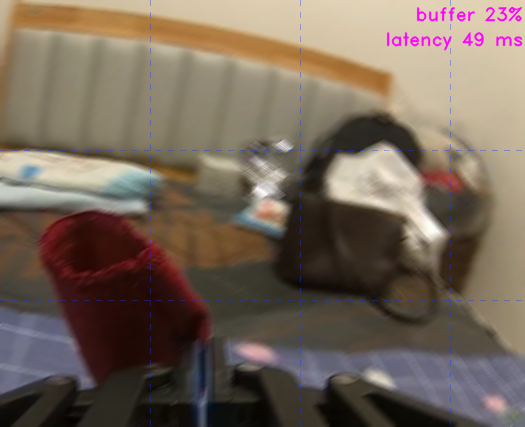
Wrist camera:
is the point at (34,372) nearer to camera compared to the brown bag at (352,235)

Yes

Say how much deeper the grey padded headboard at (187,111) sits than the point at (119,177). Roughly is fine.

17 in

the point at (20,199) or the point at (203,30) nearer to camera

The point at (20,199)

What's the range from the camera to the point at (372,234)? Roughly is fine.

36 in

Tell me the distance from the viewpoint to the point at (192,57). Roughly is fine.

56 in

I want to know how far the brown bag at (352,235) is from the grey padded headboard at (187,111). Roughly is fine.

32 in

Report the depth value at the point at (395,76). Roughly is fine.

67 in

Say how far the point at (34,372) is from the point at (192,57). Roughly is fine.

48 in

